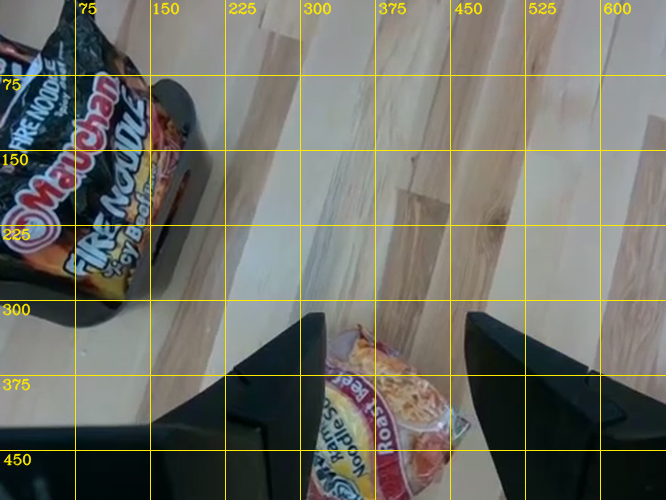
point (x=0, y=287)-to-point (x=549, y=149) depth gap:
10.0 cm.
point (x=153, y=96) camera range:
25.5 cm.
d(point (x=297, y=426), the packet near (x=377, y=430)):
21.7 cm.
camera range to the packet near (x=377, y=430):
27.4 cm.
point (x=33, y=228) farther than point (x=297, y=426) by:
13.3 cm.
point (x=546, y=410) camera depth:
6.8 cm.
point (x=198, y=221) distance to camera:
32.9 cm.
